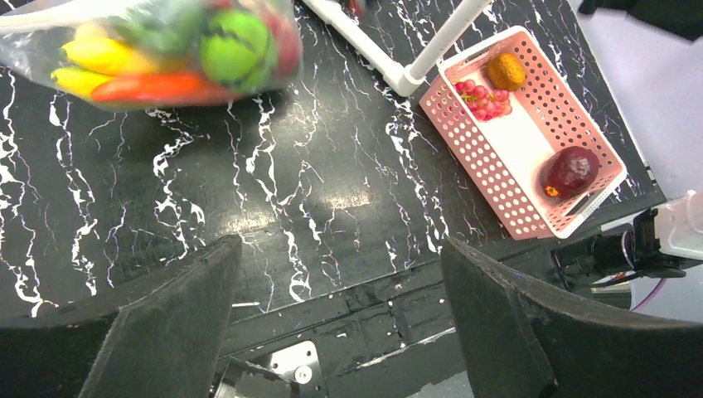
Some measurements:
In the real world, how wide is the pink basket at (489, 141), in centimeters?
~29.5 centimeters
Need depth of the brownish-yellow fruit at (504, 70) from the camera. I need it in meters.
~0.583 meters
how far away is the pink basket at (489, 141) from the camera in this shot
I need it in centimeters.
~48.5 centimeters
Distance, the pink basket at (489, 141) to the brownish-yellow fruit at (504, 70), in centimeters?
~17.9 centimeters
